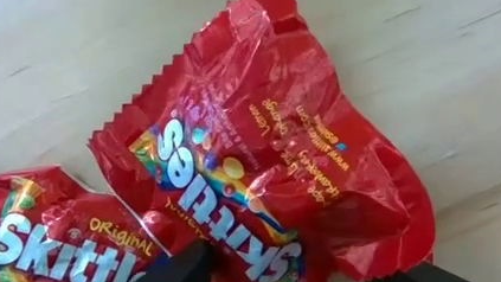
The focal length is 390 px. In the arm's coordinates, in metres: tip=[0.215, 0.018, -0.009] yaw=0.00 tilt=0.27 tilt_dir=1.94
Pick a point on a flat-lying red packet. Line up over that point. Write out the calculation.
Flat-lying red packet: at (261, 173)
Where the gripper would land: (288, 255)
Gap right in the image ~ -0.007 m
Gap up in the image ~ 0.025 m
Image right, in the arm's axes = (cos(yaw), sin(yaw)) = (cos(0.00), sin(0.00)) = (1.000, 0.000)
Image up, in the arm's axes = (-sin(yaw), cos(yaw)) = (0.000, 1.000)
Move = gap right * image right + gap up * image up = -0.007 * (1.000, 0.000) + 0.025 * (0.000, 1.000) = (-0.007, 0.025) m
Goal = tip + move = (0.215, 0.018) + (-0.007, 0.025) = (0.208, 0.043) m
Distance to move = sqrt((-0.007)**2 + 0.025**2) = 0.026 m
Lined up to begin with (within 0.02 m)? 0.026 >= 0.02, so no
